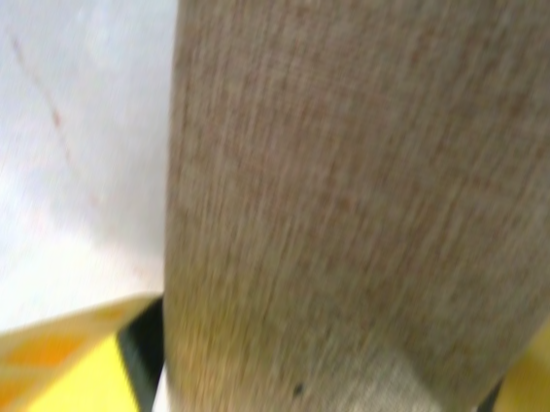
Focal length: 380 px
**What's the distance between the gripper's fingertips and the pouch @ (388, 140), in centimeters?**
5.9 cm.

